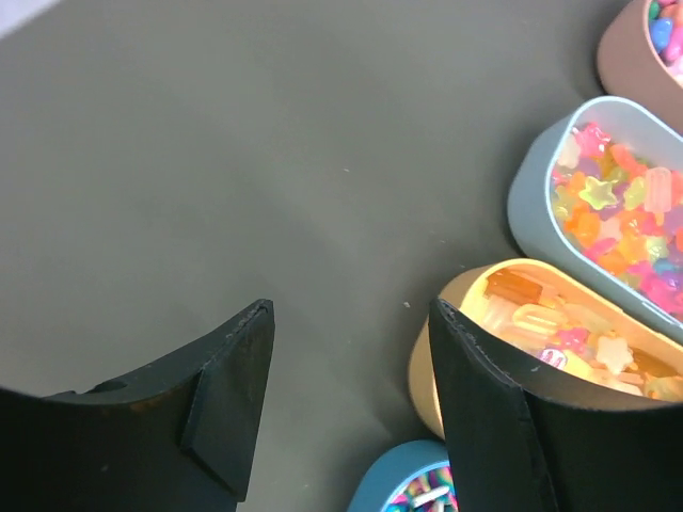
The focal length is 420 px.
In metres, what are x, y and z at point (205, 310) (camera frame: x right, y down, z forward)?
(-0.072, 0.028, 0.212)

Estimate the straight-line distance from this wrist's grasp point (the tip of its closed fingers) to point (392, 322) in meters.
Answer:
0.088

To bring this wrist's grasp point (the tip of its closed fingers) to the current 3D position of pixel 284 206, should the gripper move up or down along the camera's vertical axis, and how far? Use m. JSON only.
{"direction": "up", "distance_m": 0.046}

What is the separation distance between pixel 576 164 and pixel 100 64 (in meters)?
0.274

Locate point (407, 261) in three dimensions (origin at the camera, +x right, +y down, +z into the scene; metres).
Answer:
(0.034, 0.003, 0.238)

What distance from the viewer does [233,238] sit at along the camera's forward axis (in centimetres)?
21.9

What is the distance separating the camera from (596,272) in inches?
8.47

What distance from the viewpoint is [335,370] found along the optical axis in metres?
0.222

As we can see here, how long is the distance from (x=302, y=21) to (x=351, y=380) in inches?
8.17

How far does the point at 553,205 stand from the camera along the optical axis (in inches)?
9.60

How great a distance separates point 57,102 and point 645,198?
1.106 feet

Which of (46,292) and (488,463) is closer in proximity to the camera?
(488,463)

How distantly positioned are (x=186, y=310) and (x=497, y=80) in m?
0.234

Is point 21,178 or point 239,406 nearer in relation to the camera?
point 239,406

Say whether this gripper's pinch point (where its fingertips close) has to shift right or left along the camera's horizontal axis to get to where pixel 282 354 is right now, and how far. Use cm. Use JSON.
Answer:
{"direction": "left", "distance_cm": 3.5}

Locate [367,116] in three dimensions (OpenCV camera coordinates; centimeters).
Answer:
(1.2, -8.2, 24.4)

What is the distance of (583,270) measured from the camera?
0.713ft

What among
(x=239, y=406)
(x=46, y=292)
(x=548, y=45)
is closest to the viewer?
(x=239, y=406)

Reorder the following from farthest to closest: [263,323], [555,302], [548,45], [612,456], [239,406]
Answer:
1. [548,45]
2. [555,302]
3. [263,323]
4. [239,406]
5. [612,456]

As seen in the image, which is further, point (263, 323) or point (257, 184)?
point (257, 184)

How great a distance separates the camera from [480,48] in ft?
0.877

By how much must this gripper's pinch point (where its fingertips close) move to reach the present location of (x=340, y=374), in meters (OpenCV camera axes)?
(-0.004, 0.044, 0.073)

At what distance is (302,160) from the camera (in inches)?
9.15

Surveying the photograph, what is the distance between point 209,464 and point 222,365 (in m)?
0.020

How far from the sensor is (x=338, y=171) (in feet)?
0.775

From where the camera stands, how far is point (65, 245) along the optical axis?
0.661 feet

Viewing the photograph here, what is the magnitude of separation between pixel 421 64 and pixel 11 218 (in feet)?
0.779
